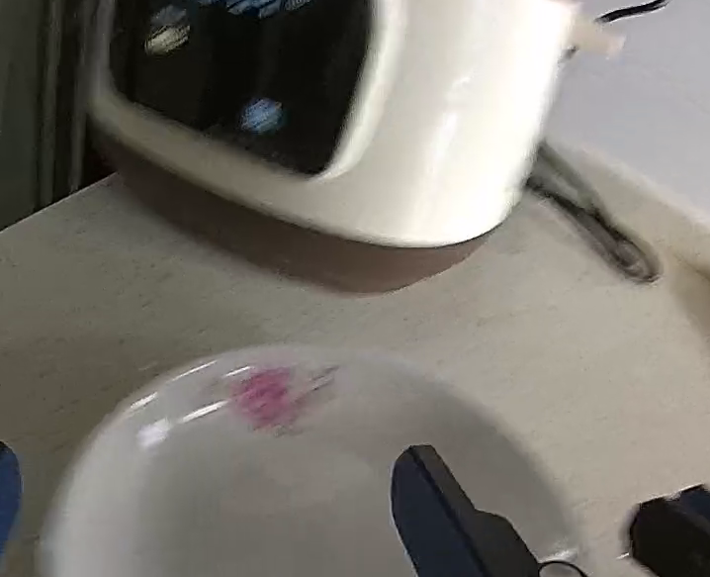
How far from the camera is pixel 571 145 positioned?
481mm

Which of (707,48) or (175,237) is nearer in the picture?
(175,237)

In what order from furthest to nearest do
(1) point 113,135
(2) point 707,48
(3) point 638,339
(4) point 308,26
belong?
(2) point 707,48 > (3) point 638,339 > (1) point 113,135 > (4) point 308,26

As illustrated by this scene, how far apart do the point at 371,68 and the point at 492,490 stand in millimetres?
143

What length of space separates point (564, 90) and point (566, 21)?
244mm

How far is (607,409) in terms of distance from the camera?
11.20 inches

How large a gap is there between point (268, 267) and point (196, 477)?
0.12 m

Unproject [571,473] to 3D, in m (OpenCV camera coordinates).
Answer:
(0.095, 0.076, 0.243)

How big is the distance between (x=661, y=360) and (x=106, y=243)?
0.32 metres

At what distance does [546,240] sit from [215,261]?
0.766 ft

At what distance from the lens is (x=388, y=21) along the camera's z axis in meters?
0.19

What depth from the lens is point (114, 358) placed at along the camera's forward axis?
0.681 ft

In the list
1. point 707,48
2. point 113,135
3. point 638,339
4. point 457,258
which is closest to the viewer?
point 113,135

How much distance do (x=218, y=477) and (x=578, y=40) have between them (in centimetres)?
23.8

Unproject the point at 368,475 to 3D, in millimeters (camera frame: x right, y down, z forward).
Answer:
(6, 64, 205)

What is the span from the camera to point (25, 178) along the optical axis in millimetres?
524

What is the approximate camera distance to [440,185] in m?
0.24

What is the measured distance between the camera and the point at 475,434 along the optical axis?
0.20 metres

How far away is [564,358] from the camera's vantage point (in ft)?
0.99

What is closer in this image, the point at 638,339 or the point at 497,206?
the point at 497,206

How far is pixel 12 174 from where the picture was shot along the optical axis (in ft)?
1.72

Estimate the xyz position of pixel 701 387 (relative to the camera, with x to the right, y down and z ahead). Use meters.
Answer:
(0.219, 0.059, 0.333)

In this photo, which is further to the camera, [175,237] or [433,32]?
[175,237]
